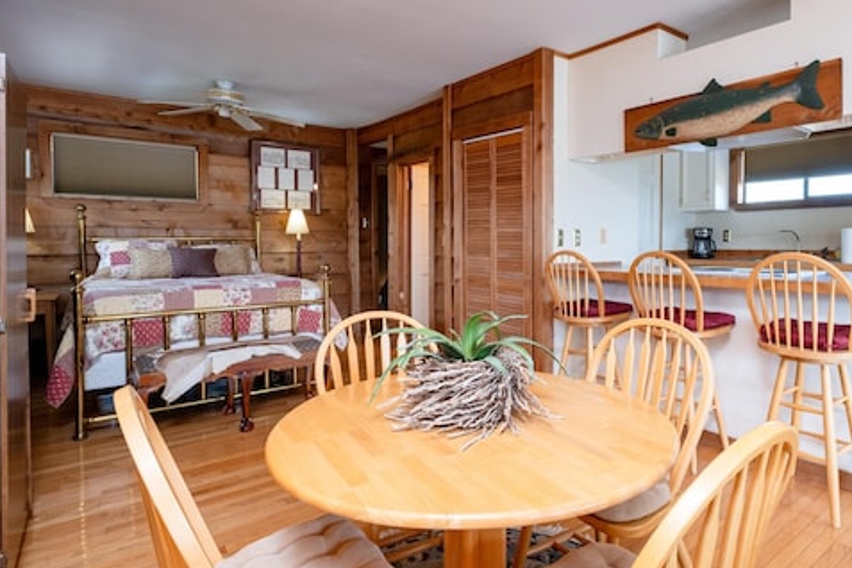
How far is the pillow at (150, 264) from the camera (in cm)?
455.1
